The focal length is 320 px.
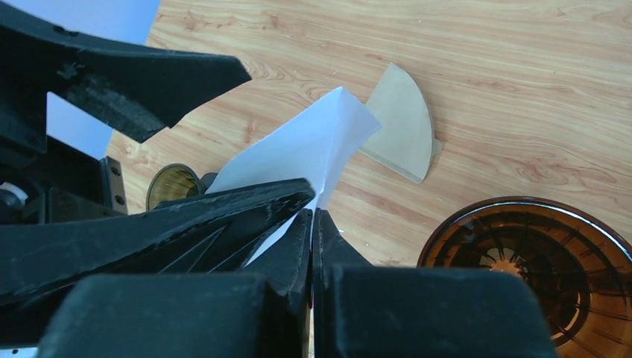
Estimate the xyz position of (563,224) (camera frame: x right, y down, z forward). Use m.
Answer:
(0.131, 0.025, 0.165)

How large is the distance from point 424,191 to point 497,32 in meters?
0.203

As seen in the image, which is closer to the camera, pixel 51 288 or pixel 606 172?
pixel 51 288

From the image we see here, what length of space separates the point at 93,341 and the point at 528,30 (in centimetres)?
45.7

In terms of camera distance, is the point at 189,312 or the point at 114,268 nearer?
the point at 189,312

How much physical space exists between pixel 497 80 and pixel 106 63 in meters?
0.381

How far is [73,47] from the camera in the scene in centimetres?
13.5

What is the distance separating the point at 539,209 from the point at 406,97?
24.8 cm

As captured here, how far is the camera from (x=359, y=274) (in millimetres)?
34

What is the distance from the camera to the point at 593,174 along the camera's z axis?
1.044ft

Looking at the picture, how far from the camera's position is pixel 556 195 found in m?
0.329

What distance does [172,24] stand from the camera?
60.6 cm

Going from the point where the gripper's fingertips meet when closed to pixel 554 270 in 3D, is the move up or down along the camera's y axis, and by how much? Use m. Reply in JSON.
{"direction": "down", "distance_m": 0.040}

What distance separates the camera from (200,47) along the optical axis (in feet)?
1.861

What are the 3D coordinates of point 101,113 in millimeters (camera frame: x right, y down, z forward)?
(-108, -32, 163)

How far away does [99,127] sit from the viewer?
65.6 cm

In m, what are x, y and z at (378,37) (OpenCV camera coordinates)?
(0.089, -0.188, 0.429)

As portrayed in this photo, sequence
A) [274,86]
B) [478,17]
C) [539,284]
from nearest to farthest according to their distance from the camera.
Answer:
[539,284] < [478,17] < [274,86]

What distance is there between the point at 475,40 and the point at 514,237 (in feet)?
0.912

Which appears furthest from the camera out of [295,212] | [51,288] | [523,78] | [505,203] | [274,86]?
[274,86]

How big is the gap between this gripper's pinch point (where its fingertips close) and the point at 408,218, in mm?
270

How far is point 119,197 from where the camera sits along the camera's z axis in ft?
0.532

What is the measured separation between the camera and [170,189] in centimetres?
47.5

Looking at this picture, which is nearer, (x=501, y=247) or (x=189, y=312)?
(x=189, y=312)

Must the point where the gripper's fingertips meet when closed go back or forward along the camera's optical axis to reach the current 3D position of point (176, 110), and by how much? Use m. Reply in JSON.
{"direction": "forward", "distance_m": 0.030}

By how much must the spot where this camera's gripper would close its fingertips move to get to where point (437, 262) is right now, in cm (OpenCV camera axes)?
(8.1, 3.4, 4.3)

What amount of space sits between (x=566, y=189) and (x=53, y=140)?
1.385 feet
